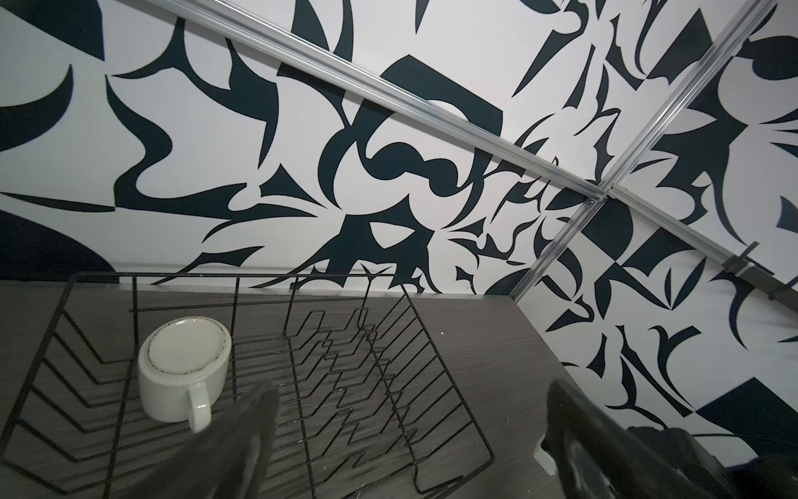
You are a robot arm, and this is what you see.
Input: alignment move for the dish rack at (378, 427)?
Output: Left 1.8 inches, down 14.4 inches.
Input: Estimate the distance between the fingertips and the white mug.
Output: 13.0 inches.
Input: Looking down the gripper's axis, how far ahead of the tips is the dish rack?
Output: 8.3 inches.
